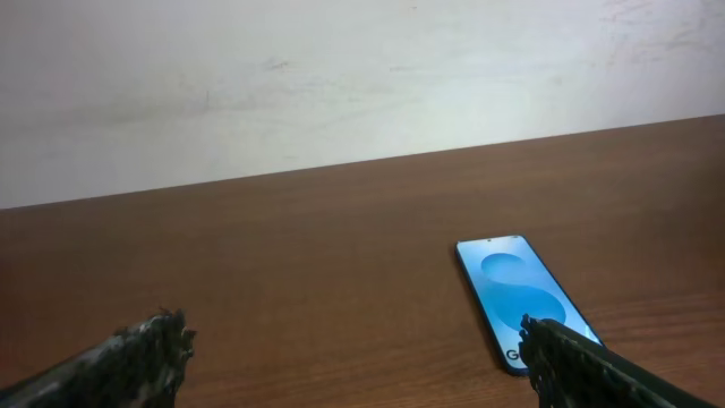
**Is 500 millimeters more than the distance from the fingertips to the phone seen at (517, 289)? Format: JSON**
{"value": true}

